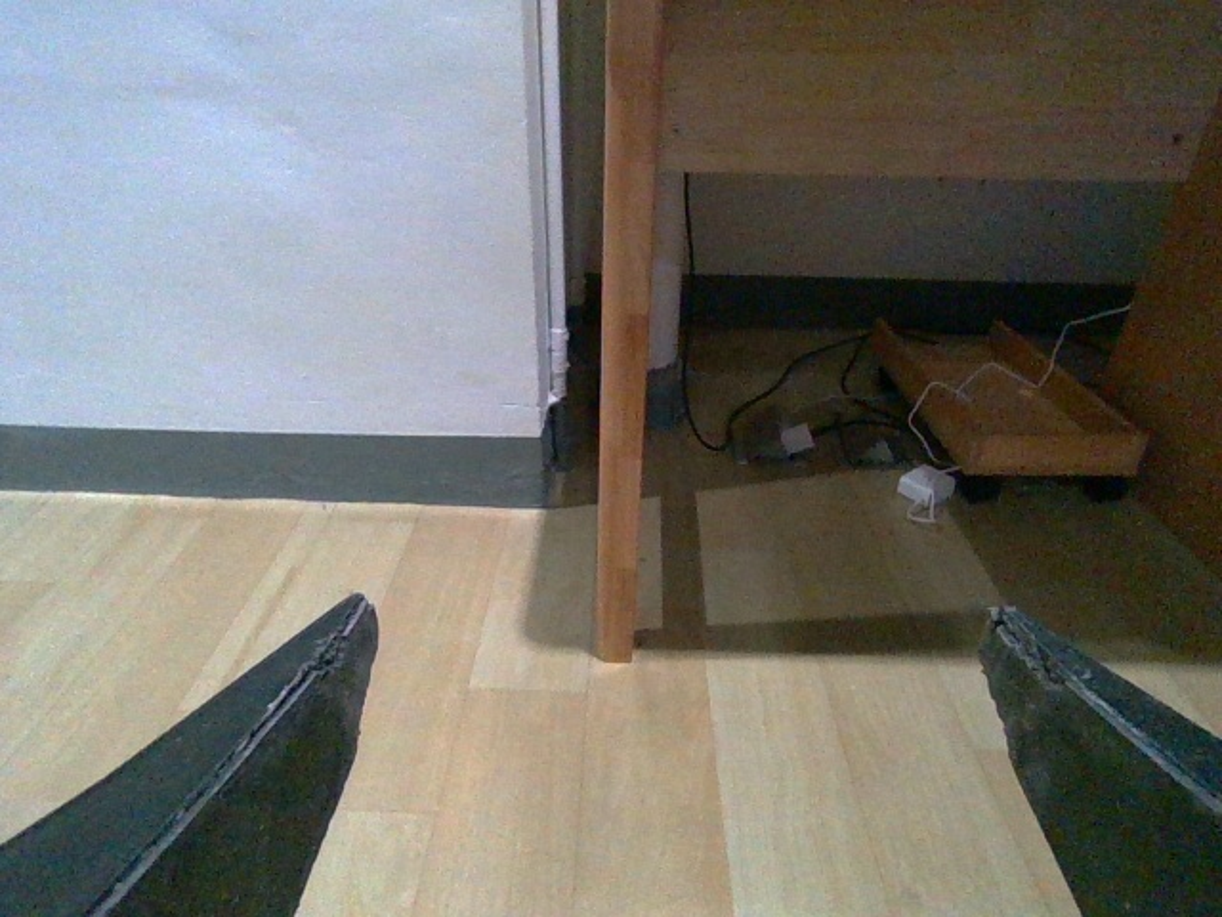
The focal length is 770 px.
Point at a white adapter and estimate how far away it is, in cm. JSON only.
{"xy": [927, 486], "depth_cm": 105.5}
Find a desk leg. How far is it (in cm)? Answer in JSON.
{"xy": [634, 218], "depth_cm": 58.0}
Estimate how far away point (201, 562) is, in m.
0.944
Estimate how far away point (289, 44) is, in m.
0.800
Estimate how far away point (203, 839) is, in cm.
6.6
